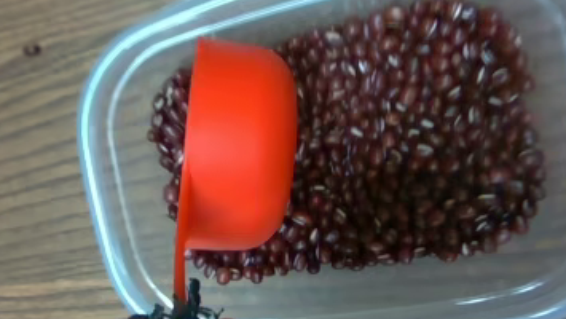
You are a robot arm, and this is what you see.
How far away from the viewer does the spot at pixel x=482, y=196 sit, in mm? 189 mm
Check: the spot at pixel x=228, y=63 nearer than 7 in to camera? yes
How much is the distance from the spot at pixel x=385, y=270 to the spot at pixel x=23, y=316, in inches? 7.4 in
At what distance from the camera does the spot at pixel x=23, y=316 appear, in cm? 25.9 cm
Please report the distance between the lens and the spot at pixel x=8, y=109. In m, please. 0.246 m
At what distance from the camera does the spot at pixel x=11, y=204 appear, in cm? 25.2 cm
